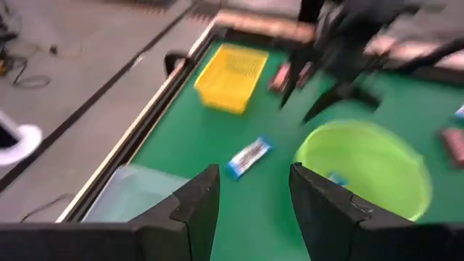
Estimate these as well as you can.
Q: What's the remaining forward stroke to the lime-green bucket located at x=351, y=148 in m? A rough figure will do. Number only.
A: 0.23
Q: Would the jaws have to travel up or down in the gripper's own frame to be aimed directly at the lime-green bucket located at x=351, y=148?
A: down
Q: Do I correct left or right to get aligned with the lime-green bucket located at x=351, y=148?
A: right
